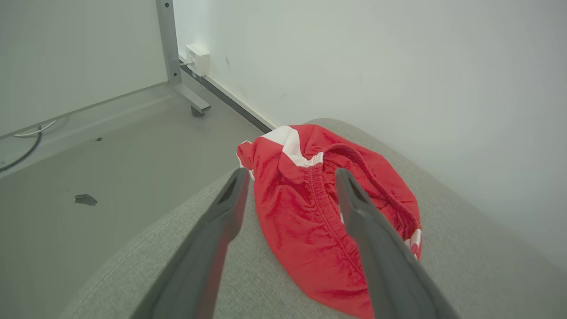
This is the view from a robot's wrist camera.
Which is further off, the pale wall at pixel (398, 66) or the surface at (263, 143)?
I think the pale wall at pixel (398, 66).
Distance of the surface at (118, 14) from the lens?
It's 51.8 cm away.
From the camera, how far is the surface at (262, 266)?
20.8 cm or so.
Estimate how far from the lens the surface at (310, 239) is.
21.7 cm from the camera.
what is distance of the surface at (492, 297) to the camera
23.1 cm.
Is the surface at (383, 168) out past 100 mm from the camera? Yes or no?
yes
